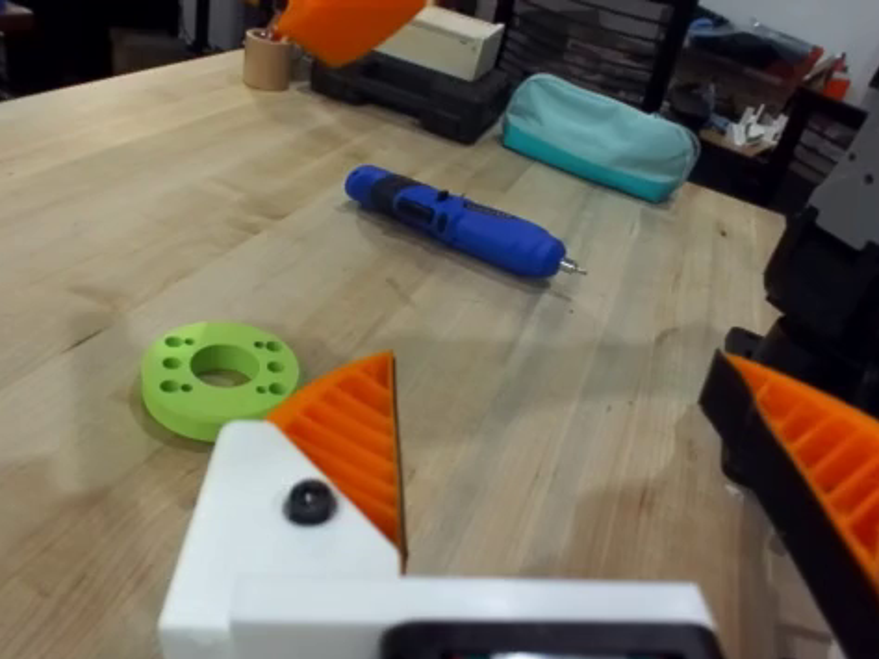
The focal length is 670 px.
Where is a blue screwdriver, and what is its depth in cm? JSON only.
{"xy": [455, 219], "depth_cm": 57.8}
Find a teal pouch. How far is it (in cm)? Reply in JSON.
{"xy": [596, 129], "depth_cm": 81.2}
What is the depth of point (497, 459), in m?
0.397
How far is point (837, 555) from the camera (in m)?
0.114
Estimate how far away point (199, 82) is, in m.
0.815
